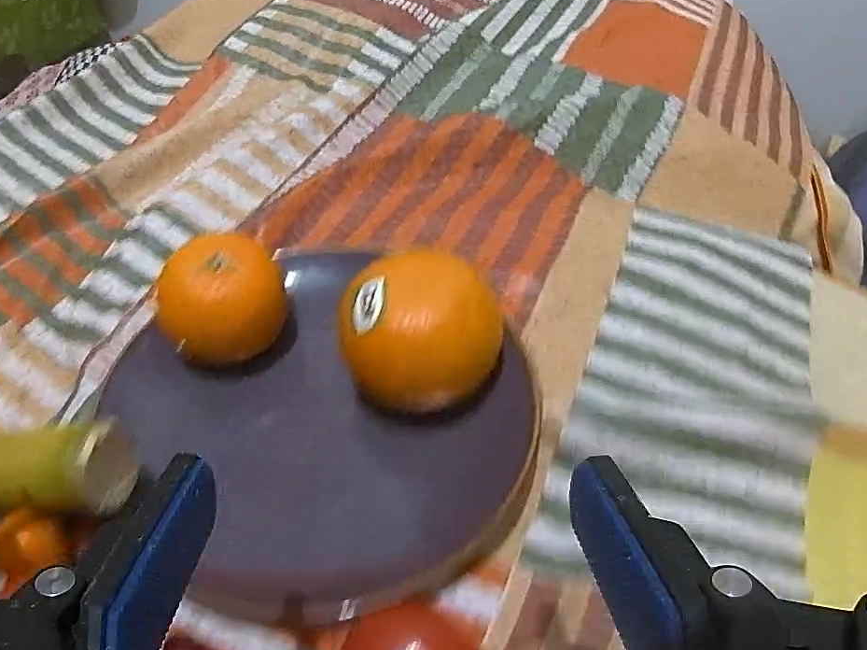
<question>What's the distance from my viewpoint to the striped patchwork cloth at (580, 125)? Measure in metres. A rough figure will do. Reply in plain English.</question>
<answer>Looking through the camera, the striped patchwork cloth at (580, 125) is about 0.39 metres away.</answer>
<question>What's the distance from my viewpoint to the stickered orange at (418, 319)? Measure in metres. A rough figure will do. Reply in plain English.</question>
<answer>Looking through the camera, the stickered orange at (418, 319) is about 0.21 metres away.</answer>
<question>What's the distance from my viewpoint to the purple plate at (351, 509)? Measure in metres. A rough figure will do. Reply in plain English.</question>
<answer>Looking through the camera, the purple plate at (351, 509) is about 0.21 metres away.</answer>
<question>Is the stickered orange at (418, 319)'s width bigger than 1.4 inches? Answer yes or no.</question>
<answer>Yes.</answer>
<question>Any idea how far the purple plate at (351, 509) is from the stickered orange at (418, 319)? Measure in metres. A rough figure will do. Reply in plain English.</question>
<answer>Measured in 3D, the distance from the purple plate at (351, 509) to the stickered orange at (418, 319) is 0.08 metres.</answer>
